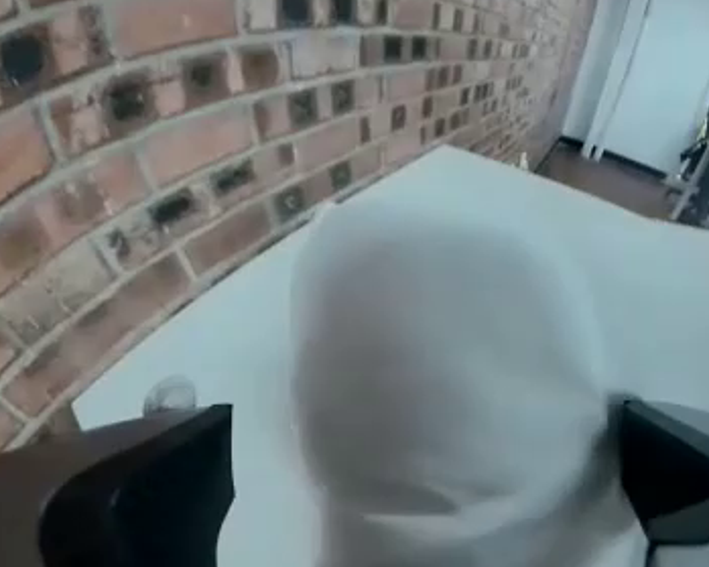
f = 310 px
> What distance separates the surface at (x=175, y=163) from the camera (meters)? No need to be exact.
roughly 0.28 meters
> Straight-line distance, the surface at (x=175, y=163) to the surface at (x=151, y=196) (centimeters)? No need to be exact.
roughly 4 centimeters
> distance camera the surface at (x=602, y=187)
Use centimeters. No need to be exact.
roughly 198 centimeters
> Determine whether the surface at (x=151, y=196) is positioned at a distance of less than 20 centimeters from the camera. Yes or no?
no
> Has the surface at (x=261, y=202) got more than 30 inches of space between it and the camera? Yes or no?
no
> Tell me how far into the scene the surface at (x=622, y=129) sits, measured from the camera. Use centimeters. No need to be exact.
roughly 202 centimeters
